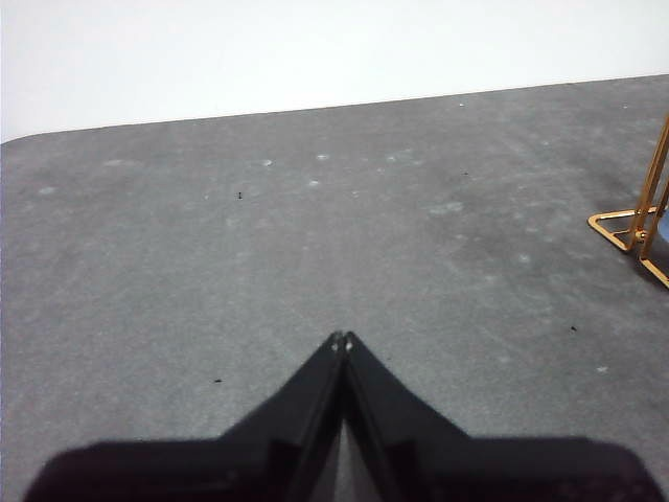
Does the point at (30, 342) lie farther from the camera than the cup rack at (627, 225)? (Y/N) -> N
